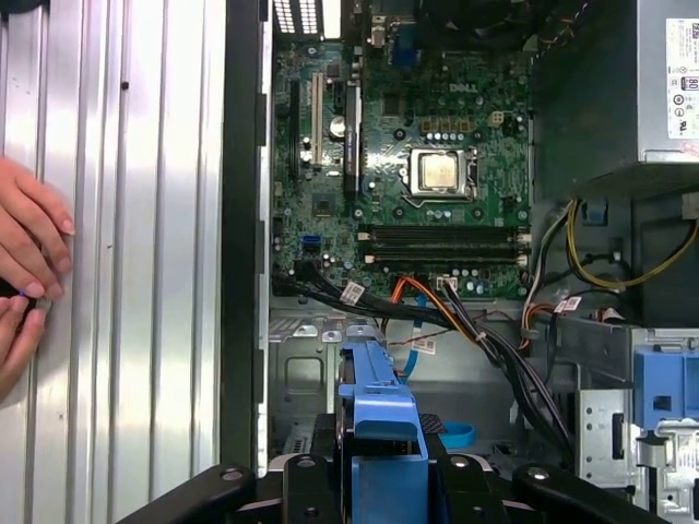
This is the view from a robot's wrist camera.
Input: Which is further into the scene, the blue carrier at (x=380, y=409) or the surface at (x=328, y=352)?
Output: The surface at (x=328, y=352)
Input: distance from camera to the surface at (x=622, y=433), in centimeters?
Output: 26.7 centimeters
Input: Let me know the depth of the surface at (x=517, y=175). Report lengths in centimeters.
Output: 41.8 centimeters
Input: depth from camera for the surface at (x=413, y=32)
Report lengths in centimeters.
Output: 38.1 centimeters
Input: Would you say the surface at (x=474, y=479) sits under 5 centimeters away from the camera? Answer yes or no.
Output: No
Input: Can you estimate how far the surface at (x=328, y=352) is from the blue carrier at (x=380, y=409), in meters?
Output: 0.302 meters
